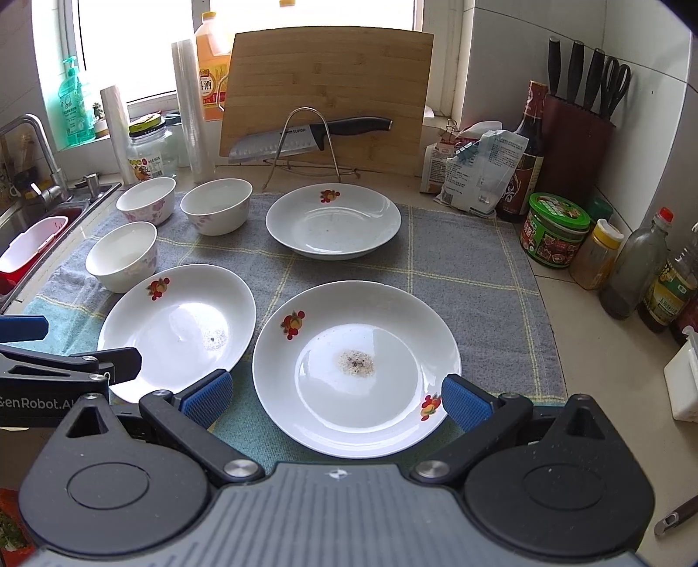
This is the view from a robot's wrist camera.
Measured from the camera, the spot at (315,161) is 50 centimeters away.
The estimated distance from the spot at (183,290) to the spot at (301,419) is 21 centimeters.
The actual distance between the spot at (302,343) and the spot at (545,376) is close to 26 centimeters.
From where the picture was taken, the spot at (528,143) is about 39 centimeters away.
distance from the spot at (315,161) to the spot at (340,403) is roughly 39 centimeters
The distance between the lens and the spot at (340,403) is 27 centimeters.
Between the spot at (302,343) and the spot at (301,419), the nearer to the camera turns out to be the spot at (301,419).
